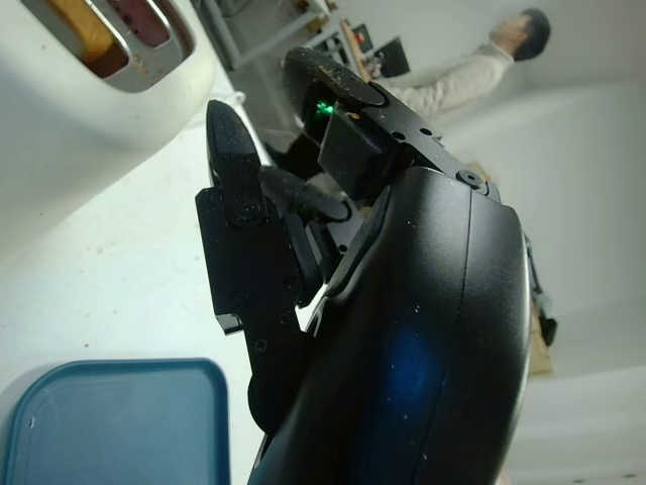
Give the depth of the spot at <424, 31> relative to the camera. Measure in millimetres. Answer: Its depth is about 2987 mm.
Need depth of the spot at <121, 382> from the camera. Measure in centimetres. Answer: Looks like 22.4 cm.
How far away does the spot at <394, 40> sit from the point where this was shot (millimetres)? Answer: Maybe 3092 mm.
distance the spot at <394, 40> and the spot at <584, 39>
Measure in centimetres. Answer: About 163.0 cm apart.
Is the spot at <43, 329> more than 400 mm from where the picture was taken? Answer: No.
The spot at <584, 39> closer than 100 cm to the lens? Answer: No.
